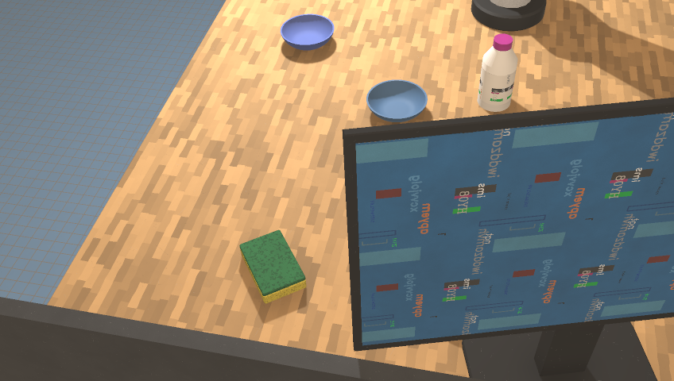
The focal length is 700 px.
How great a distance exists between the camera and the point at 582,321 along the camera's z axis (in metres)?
0.75

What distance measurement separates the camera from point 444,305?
702 millimetres

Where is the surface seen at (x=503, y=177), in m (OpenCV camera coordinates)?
(0.135, -0.011, 0.573)

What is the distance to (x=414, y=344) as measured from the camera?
2.464 ft

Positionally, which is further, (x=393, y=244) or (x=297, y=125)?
(x=297, y=125)

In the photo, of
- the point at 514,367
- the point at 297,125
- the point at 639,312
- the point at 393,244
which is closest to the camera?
the point at 393,244

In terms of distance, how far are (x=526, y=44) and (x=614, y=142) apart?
2.691ft

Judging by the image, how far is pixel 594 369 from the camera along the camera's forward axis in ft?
2.81

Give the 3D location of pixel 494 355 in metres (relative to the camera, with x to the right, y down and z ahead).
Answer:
(0.196, 0.205, 0.875)

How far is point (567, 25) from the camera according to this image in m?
1.36

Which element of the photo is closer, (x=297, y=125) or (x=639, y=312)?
(x=639, y=312)

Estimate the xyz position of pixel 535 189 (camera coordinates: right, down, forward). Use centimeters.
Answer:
(16.5, -0.1, 58.7)

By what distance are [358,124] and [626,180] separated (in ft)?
2.13

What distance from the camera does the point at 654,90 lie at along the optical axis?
48.15 inches

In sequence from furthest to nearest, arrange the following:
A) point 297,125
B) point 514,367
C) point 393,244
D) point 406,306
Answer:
point 297,125 → point 514,367 → point 406,306 → point 393,244

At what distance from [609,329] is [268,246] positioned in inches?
18.22

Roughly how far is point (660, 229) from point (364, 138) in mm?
308

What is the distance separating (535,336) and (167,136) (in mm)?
678

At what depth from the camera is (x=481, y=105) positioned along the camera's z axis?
3.970ft

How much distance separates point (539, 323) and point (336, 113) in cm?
58.8

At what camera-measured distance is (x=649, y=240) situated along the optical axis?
0.66m

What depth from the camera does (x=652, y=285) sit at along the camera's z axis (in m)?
0.71
